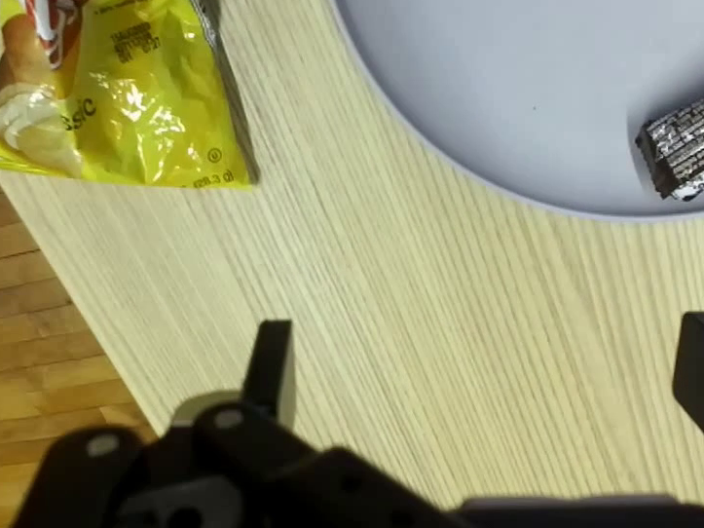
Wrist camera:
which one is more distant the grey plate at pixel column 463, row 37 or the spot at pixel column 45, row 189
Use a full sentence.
Of the grey plate at pixel column 463, row 37 and the spot at pixel column 45, row 189, the more distant from the viewpoint is the spot at pixel column 45, row 189.
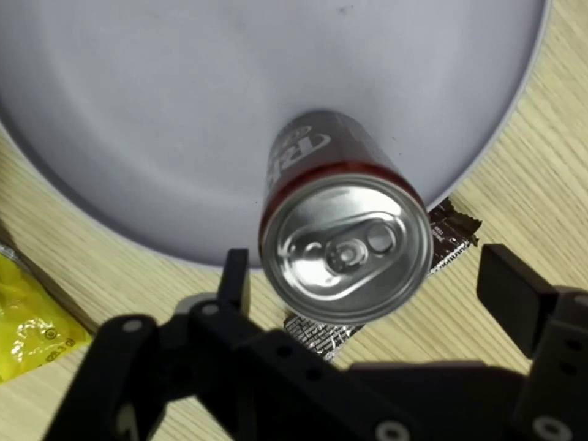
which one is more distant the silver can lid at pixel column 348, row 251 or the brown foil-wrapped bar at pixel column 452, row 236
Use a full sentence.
Of the silver can lid at pixel column 348, row 251 and the brown foil-wrapped bar at pixel column 452, row 236, the more distant from the viewpoint is the brown foil-wrapped bar.
